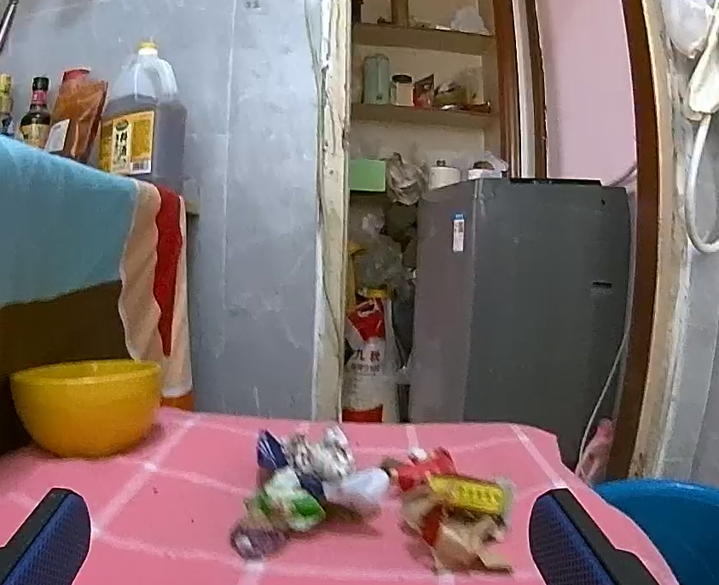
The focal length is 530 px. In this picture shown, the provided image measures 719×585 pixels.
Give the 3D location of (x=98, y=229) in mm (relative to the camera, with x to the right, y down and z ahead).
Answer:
(-247, -65, 454)

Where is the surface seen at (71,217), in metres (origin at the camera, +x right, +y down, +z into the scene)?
(-0.239, -0.068, 0.390)

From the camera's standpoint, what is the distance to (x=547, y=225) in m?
1.299

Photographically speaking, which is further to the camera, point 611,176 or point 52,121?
point 611,176

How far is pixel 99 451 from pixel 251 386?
526mm

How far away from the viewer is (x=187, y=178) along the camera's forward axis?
0.848m

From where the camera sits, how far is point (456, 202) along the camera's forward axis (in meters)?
1.374

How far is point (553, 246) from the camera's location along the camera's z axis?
1307mm

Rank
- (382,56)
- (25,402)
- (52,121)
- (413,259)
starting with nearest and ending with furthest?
(25,402) → (52,121) → (413,259) → (382,56)

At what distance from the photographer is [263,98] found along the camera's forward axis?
85.0 centimetres

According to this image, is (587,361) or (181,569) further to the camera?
(587,361)

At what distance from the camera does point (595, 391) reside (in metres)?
1.355

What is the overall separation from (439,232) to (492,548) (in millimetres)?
1268

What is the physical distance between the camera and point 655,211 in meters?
0.994

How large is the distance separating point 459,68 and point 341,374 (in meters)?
1.797

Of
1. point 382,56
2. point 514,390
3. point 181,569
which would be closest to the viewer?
point 181,569

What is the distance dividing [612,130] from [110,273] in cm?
149.6

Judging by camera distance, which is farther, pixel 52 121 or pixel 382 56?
pixel 382 56

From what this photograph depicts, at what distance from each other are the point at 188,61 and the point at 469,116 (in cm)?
160.4

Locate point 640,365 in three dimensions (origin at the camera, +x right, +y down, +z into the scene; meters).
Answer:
(0.625, 0.146, 1.031)

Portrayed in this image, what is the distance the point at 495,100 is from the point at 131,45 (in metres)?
1.722

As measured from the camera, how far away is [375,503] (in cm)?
30.3

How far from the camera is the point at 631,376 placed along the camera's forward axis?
106.7 centimetres
